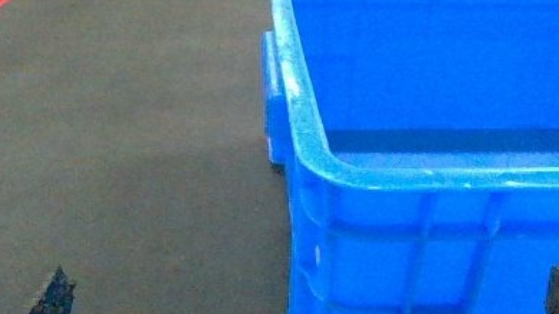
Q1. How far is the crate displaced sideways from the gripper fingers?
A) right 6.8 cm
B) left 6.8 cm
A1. A) right 6.8 cm

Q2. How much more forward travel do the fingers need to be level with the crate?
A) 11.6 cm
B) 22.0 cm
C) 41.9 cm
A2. A) 11.6 cm

